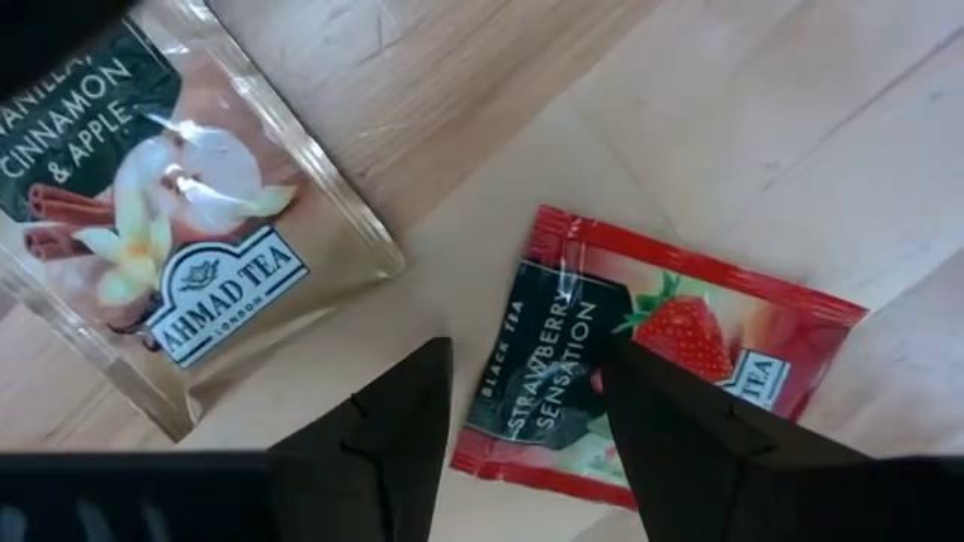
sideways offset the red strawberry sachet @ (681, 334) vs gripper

right: 1.3 inches

